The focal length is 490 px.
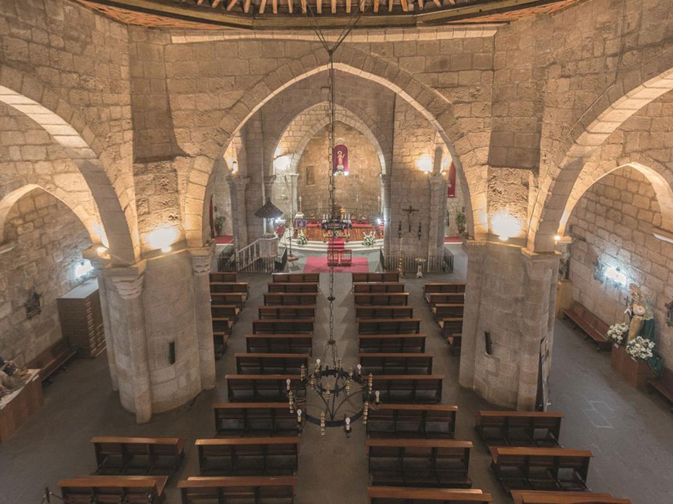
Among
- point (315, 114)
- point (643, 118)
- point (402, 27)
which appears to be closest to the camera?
point (402, 27)

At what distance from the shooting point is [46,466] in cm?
790

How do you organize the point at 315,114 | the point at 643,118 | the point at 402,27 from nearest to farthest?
1. the point at 402,27
2. the point at 643,118
3. the point at 315,114

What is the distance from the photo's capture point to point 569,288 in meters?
13.5

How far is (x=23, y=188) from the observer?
912 centimetres

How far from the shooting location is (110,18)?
7.42 metres

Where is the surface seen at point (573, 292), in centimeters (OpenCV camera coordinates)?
(665, 113, 1358)

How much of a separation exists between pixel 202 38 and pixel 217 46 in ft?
0.85

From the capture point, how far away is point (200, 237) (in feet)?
29.6

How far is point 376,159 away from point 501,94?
1699 centimetres

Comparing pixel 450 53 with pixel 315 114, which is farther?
pixel 315 114

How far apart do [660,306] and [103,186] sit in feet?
35.5

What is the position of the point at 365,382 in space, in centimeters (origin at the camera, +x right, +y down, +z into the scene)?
(51, 228, 855)

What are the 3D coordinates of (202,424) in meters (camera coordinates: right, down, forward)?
(-2.40, 3.11, 8.87)

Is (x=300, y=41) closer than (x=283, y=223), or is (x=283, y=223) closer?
(x=300, y=41)

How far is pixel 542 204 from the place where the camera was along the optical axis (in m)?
7.78

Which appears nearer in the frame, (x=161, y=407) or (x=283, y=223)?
(x=161, y=407)

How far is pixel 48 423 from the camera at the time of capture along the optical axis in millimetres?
9068

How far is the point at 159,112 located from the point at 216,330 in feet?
18.3

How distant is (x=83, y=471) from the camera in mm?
7755

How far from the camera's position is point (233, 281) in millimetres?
15097

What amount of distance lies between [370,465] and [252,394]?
118 inches

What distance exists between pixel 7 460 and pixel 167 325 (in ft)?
10.5
